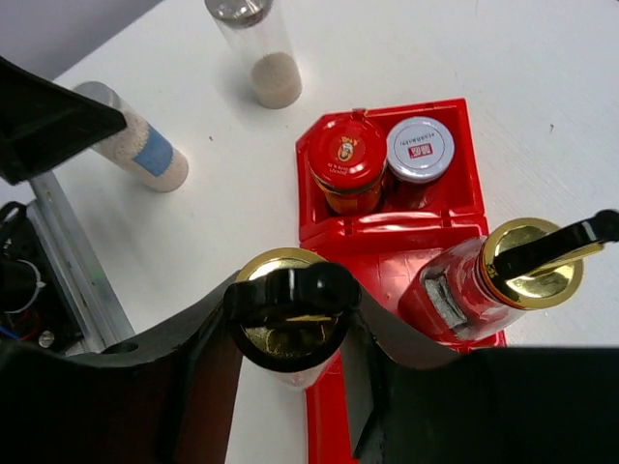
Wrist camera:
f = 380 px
1. Find the depth of the red bin at (x=406, y=231). (in millimetres) A rough figure will do.
The camera is separated from the red bin at (x=406, y=231) by 346 millimetres.
2. Find the depth of the gold-topped bottle at (x=289, y=341). (in millimetres) A rough figure will do.
The camera is separated from the gold-topped bottle at (x=289, y=341) by 119 millimetres.
3. Find the depth of the spot at (x=332, y=330). (in millimetres) A rough figure will do.
The camera is separated from the spot at (x=332, y=330) by 120 millimetres.
4. Find the depth of the spot at (x=255, y=198). (in millimetres) A rough figure will do.
The camera is separated from the spot at (x=255, y=198) by 463 millimetres.
5. Find the depth of the spot at (x=196, y=219). (in millimetres) A rough figure will do.
The camera is separated from the spot at (x=196, y=219) by 471 millimetres.
6. Find the depth of the spot at (x=476, y=326). (in millimetres) A rough figure will do.
The camera is separated from the spot at (x=476, y=326) by 212 millimetres.
